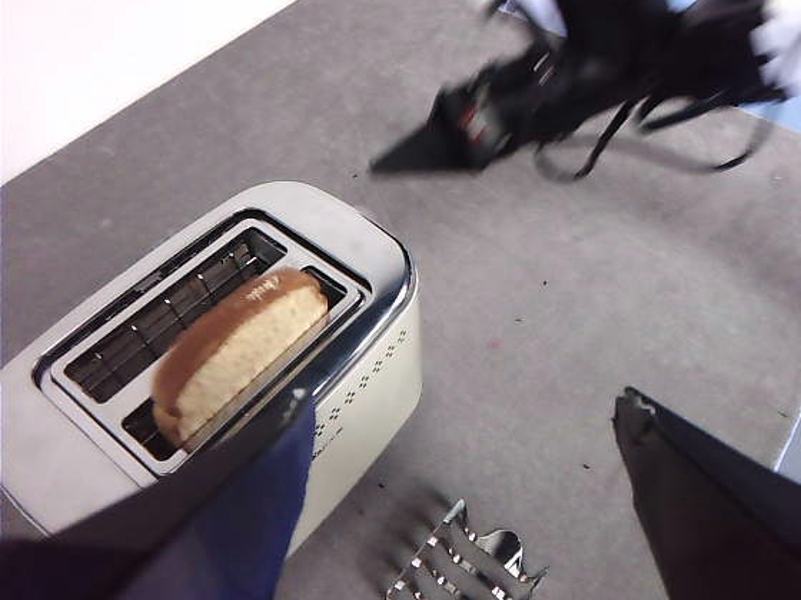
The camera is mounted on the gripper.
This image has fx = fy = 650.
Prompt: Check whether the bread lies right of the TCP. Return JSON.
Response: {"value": false}

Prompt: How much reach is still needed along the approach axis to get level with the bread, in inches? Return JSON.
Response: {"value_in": 7.7}

